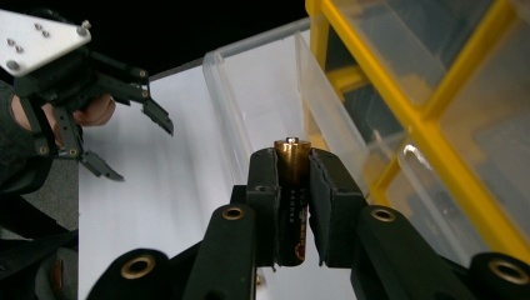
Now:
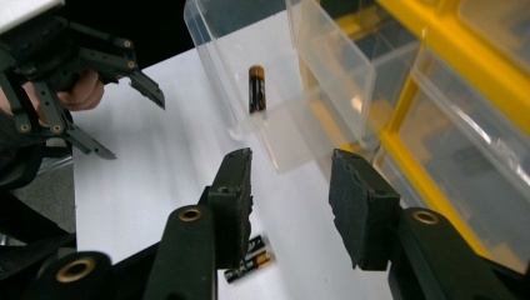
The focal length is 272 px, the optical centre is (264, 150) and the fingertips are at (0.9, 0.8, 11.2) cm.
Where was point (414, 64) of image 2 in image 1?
[400, 149]
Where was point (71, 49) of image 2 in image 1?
[91, 77]
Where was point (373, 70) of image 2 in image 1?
[367, 151]
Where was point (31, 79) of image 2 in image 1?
[52, 104]
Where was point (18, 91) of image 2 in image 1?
[38, 114]
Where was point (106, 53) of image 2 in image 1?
[122, 81]
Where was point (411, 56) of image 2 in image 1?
[398, 144]
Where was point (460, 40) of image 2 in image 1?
[437, 147]
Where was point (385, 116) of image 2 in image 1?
[375, 176]
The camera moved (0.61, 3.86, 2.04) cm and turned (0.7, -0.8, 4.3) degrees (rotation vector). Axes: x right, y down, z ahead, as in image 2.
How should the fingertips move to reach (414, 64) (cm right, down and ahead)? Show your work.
Match in image 1: (400, 149)
Lens distortion: small
Without the rotation = (400, 149) rotated by (-0.7, 0.8, -4.3) degrees = (404, 142)
Parallax in y = 142 - 64 = 78 px
Pixels from centre = 142 - 150 = -8 px
Depth = (focal length * move down - pixels from centre * move ahead) / parallax = (272 * 3.86 - (-8) * 2.04) / 78 = (1049.92 - (-16.32)) / 78 = 1066.24 / 78 = 13.7 cm
Right of the camera = (x - centre x) * depth / focal length = (414 - 264) * 13.7 / 272 = 7.6 cm
Down from the camera = (y - centre y) * depth / focal length = (64 - 150) * 13.7 / 272 = -4.3 cm
From the fingertips = (right, down, depth) - fingertips = (7.6, -4.3, 13.7) - (0.9, 0.8, 11.2) = (6.7, -5.1, 2.5) cm
If I closed now, would that point be between the fingertips? no
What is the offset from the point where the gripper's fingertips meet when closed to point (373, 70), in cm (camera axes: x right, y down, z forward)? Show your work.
Match in image 1: (367, 151)
Lens distortion: small
Without the rotation = (367, 151) rotated by (-0.7, 0.8, -4.3) degrees = (371, 146)
Parallax in y = 146 - 70 = 76 px
Pixels from centre = 146 - 150 = -4 px
Depth = (focal length * move down - pixels from centre * move ahead) / parallax = (272 * 3.86 - (-4) * 2.04) / 76 = (1049.92 - (-8.16)) / 76 = 1058.08 / 76 = 13.9 cm
Right of the camera = (x - centre x) * depth / focal length = (373 - 264) * 13.9 / 272 = 5.6 cm
Down from the camera = (y - centre y) * depth / focal length = (70 - 150) * 13.9 / 272 = -4.1 cm
From the fingertips = (right, down, depth) - fingertips = (5.6, -4.1, 13.9) - (0.9, 0.8, 11.2) = (4.7, -4.9, 2.7) cm
If I closed now, would that point be between the fingertips? no
